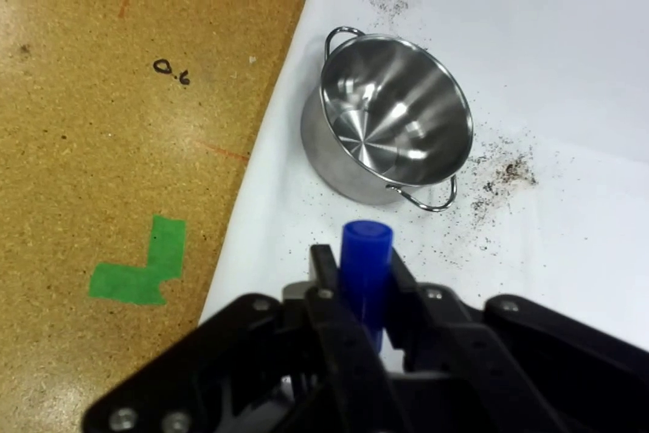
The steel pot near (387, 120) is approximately 4.8 inches in width.
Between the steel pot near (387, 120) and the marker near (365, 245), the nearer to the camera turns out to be the marker.
